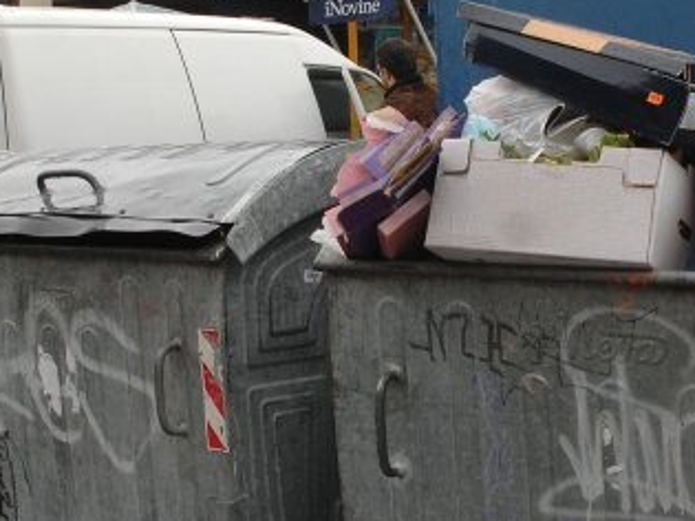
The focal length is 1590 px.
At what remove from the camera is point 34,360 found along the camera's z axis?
4386 mm

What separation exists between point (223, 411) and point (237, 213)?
475 millimetres

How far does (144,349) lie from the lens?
4032mm

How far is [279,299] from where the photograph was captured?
3891 mm

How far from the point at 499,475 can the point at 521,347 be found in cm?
29

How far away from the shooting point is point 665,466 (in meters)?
3.11

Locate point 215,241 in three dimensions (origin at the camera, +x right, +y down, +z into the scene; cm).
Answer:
(-31, -4, 380)

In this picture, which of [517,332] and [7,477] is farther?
[7,477]

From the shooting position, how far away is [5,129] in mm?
7498

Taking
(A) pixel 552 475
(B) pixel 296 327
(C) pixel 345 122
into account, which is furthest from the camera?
(C) pixel 345 122

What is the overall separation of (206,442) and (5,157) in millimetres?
1587

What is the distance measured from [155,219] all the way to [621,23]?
10.2 feet

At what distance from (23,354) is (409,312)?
140cm

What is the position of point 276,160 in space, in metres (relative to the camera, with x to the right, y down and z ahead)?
(-0.18, -0.26, 4.06)

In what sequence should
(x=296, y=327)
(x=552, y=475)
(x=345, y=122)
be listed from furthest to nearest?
(x=345, y=122) → (x=296, y=327) → (x=552, y=475)

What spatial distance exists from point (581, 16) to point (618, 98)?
337 centimetres

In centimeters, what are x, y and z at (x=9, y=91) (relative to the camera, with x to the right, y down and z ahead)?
(-158, -79, 751)

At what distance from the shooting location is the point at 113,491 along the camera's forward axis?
419 centimetres

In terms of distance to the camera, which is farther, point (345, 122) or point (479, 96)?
point (345, 122)

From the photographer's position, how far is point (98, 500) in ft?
13.9

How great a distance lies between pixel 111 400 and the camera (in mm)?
4165

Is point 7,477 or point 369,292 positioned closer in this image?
point 369,292

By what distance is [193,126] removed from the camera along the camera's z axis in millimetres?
8107
